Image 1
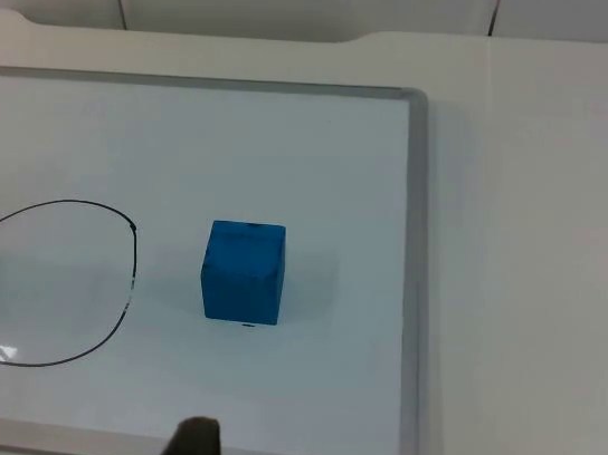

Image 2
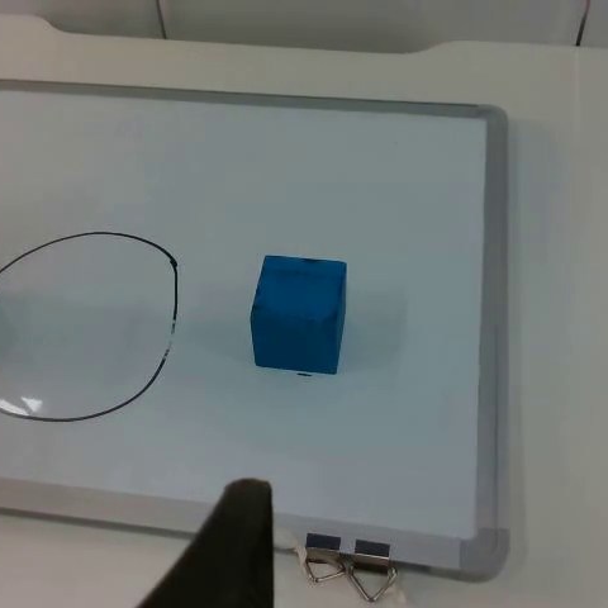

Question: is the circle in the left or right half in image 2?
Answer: left

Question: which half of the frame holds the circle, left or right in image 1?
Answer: left

